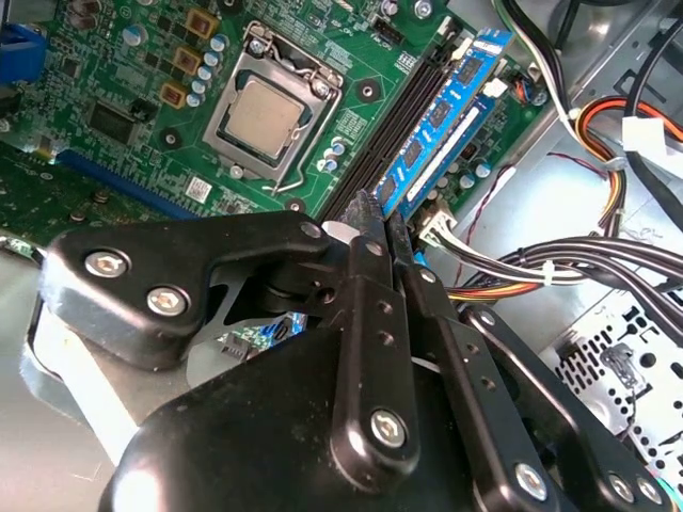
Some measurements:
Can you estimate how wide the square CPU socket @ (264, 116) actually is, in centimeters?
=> 3.1 centimeters
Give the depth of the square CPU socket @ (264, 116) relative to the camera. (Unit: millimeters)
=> 209 millimeters
